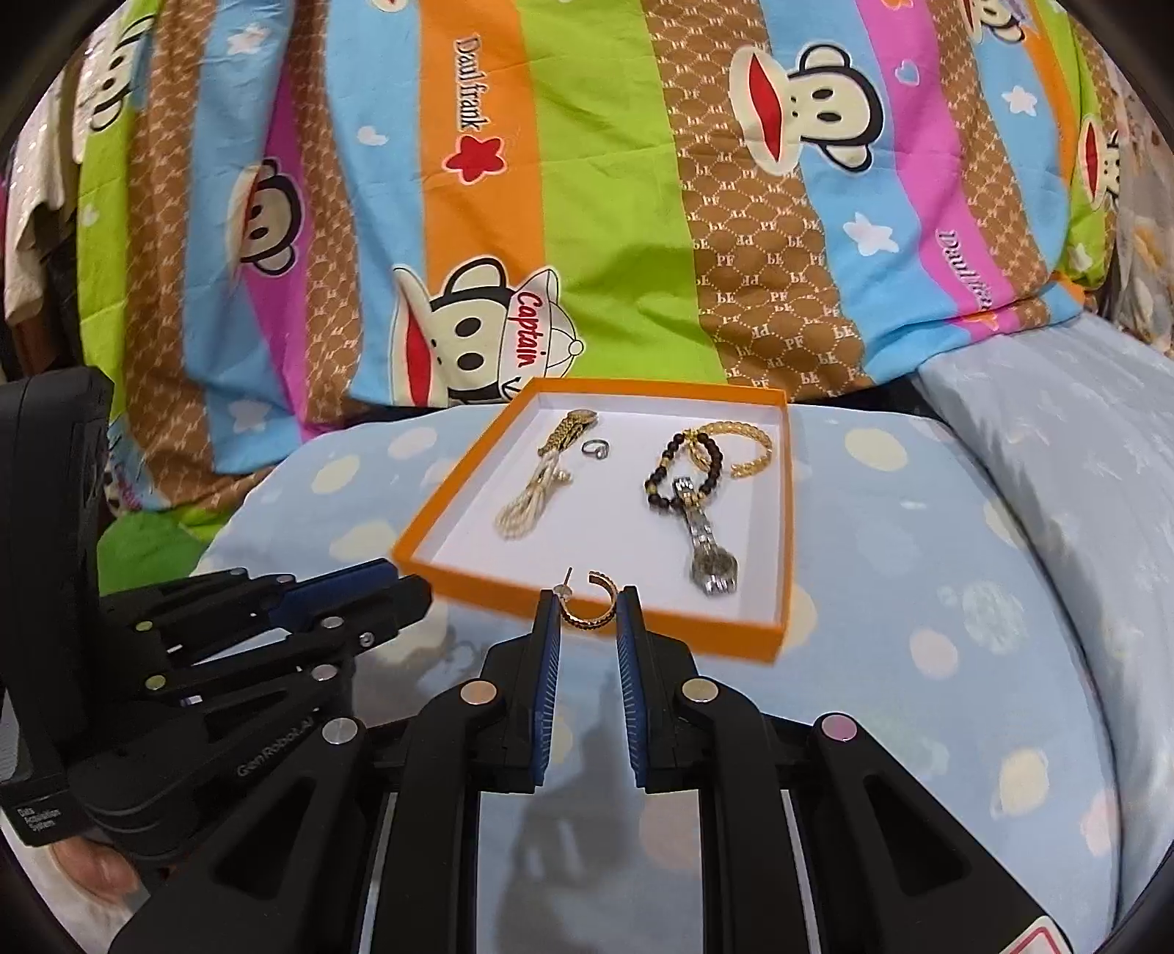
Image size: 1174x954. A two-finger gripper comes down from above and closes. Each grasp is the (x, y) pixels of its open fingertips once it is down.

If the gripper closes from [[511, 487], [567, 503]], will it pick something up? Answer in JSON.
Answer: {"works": true}

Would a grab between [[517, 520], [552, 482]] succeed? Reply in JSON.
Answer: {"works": false, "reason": "finger_hits_object"}

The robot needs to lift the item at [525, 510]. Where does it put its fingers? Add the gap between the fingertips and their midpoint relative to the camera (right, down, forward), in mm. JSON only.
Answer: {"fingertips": [[519, 486], [561, 507]], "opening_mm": 40, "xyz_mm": [-33, 1, 294]}

